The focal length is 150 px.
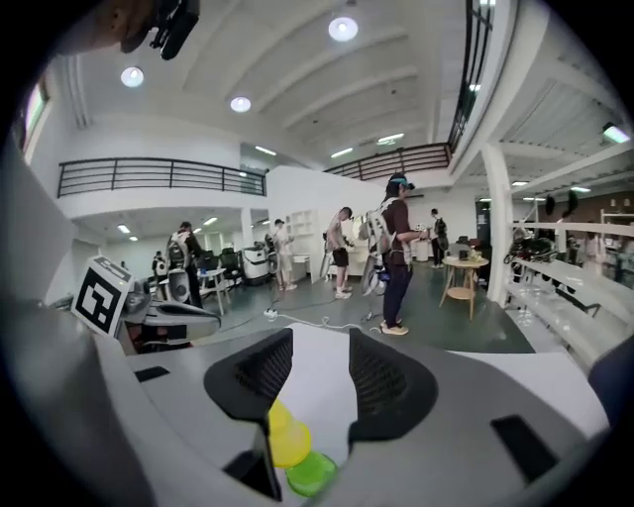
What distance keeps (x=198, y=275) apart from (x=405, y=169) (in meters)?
5.97

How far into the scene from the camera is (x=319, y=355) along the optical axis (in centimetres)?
46.7

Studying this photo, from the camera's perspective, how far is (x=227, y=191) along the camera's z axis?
3793 mm

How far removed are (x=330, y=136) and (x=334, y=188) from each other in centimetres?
458.8

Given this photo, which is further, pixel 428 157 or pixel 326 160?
pixel 326 160

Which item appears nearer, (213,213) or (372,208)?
(372,208)

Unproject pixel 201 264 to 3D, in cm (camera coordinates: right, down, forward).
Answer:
(-238.3, 18.4, 251.0)

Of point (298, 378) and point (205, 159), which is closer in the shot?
point (298, 378)

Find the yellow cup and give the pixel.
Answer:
[287,442]

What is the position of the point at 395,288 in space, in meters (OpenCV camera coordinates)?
(0.734, 0.329, 1.393)

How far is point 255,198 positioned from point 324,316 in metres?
4.32

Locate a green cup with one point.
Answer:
[312,473]

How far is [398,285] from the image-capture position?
4.490ft

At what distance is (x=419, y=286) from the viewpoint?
2677mm

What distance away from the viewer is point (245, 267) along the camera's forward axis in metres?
3.85

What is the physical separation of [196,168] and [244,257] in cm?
284.8

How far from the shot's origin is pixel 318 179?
12.333 feet

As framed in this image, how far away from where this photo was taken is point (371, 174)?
4.54m

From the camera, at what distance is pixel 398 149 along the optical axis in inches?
155.77
